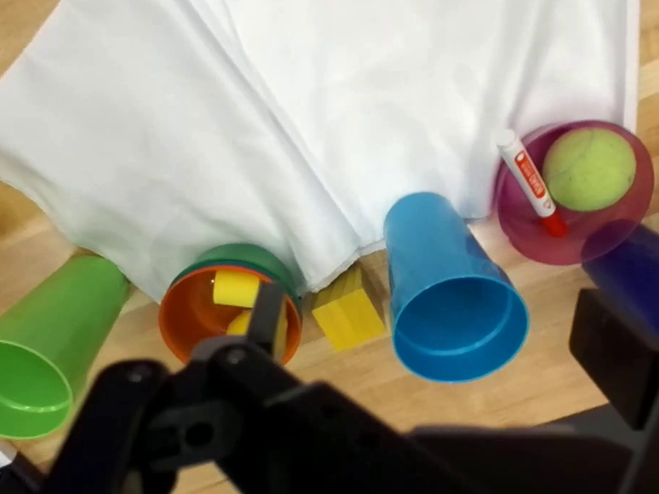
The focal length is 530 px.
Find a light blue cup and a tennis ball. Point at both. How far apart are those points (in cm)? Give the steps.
Light blue cup: at (432, 243), depth ≈ 37.1 cm
Tennis ball: at (589, 169), depth ≈ 38.2 cm
Offset across the image ≈ 12.7 cm
Depth offset = 38.2 − 37.1 = 1.1 cm
Distance = √(offset across the image² + depth offset²) = √(12.7² + 1.1²) = 12.7 cm
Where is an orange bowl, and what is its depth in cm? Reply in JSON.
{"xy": [188, 317], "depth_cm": 48.8}
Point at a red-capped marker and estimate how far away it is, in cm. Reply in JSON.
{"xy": [529, 178], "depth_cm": 39.2}
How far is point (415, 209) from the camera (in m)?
0.430
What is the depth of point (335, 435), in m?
0.085
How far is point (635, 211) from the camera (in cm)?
41.6
